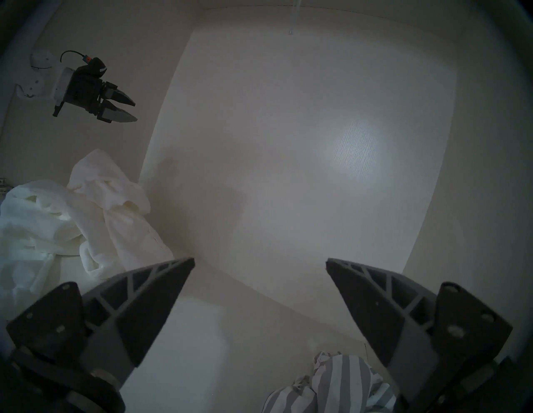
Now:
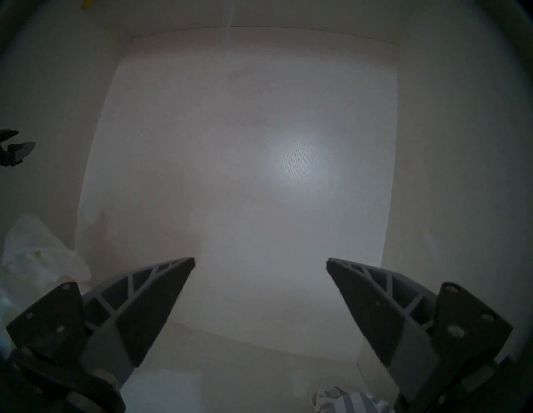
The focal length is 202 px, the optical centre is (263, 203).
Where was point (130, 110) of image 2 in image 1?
[200, 76]
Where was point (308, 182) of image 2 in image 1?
[354, 161]
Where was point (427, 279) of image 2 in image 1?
[446, 268]
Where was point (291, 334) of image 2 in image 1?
[310, 298]
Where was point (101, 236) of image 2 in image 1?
[161, 184]
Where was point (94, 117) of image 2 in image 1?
[167, 79]
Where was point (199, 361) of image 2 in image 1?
[226, 299]
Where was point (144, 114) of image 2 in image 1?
[212, 82]
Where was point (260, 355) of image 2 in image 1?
[278, 310]
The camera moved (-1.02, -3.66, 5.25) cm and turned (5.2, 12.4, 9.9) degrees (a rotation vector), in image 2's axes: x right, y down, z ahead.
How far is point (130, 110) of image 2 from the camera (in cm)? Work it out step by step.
Match in image 1: (200, 76)
Lens distortion: too large to triangulate
Depth by eye ≈ 59.7 cm
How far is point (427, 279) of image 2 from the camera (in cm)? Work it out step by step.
Match in image 1: (446, 268)
Lens distortion: too large to triangulate
Depth by eye ≈ 29.7 cm
